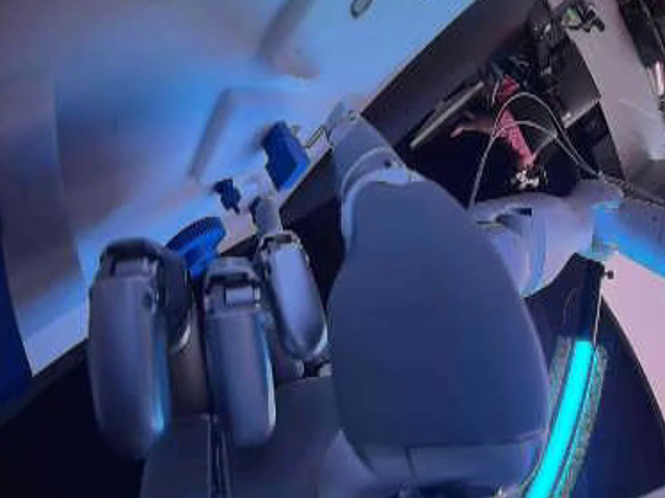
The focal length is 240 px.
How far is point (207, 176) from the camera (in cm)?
11.8
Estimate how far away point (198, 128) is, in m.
0.093
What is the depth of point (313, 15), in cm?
7.8
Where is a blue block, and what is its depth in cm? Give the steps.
Position in the image: (287, 159)
Edge pixels: (267, 163), (302, 146)
Size in pixels = √((302 - 267)² + (163 - 146)²) = 39 px
True size ≈ 2.2 cm
Distance from the camera = focal length × true size / size in pixels = 240 × 2.2 / 39 = 13.5 cm
